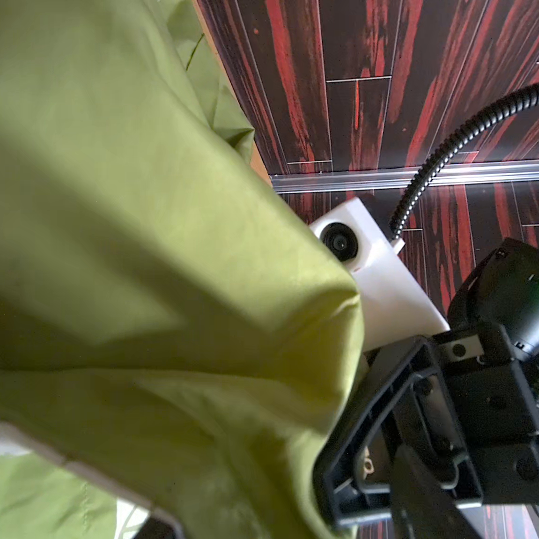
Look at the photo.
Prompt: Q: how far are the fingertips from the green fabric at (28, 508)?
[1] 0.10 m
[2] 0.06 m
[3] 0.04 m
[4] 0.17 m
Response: 4

